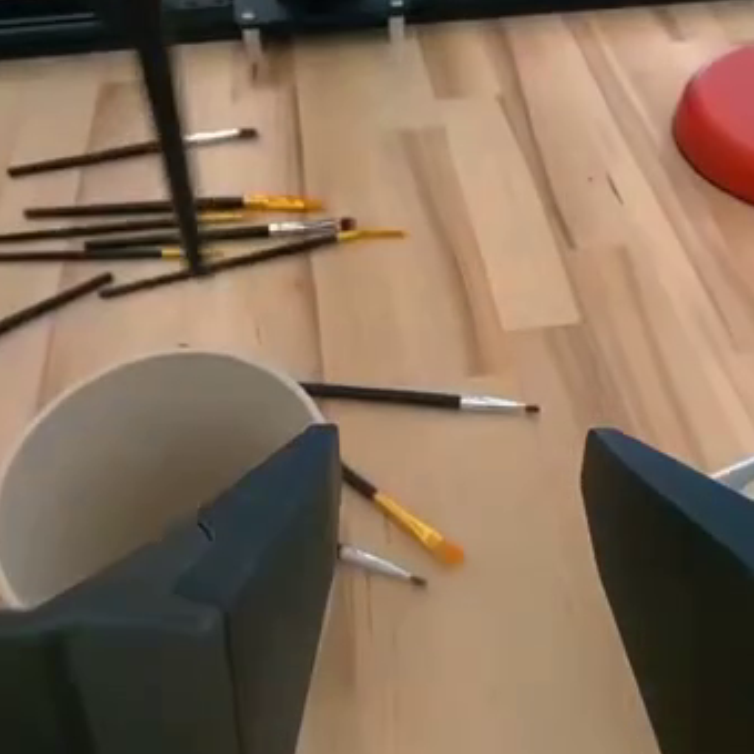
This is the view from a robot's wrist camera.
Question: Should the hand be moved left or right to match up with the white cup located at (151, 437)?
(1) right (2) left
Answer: (2)

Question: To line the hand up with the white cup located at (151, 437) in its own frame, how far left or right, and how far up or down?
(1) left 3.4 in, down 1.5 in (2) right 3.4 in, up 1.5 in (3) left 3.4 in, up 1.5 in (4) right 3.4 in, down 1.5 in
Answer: (1)

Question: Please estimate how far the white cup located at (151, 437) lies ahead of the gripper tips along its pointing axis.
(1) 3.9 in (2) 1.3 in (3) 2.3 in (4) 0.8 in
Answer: (1)

